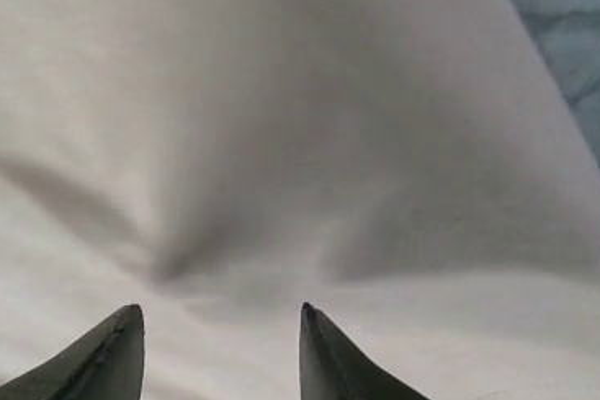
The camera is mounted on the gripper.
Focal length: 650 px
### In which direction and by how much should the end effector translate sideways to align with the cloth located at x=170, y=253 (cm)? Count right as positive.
-1.2

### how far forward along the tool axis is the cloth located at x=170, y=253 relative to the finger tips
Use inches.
0.6

